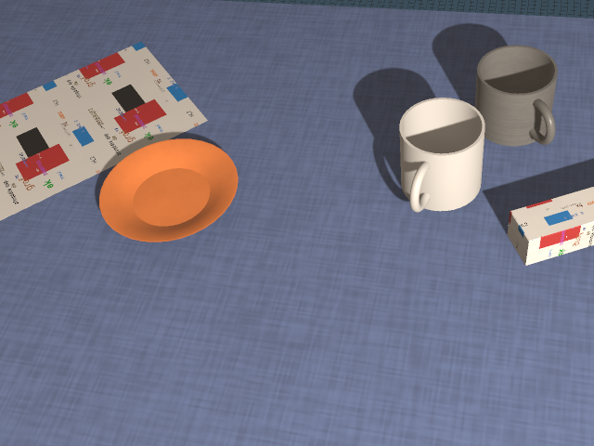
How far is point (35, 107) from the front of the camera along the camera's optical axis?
3.753ft

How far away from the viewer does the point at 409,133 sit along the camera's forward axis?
95.3 cm

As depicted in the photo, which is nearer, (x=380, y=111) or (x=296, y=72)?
(x=380, y=111)

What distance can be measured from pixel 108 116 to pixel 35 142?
0.098 meters

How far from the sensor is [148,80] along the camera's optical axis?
3.787 feet

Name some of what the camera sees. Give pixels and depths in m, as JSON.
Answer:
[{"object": "mug", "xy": [517, 110], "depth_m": 0.954}]

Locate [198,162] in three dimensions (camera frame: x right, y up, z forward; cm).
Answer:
(-11.9, 7.3, 102.6)

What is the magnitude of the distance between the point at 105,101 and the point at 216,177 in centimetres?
23.4

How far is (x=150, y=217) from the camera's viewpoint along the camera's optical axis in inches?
38.65

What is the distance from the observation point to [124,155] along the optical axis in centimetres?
106.1

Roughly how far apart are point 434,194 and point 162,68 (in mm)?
450

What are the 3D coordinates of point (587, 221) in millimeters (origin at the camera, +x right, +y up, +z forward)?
(293, 1, 859)

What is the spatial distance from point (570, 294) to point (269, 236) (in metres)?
0.324

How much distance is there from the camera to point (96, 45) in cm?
122.0

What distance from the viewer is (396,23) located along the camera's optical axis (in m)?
1.174

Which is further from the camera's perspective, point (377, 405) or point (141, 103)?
point (141, 103)

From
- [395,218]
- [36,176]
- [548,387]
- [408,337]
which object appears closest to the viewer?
[548,387]

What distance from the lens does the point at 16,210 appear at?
102.0 cm
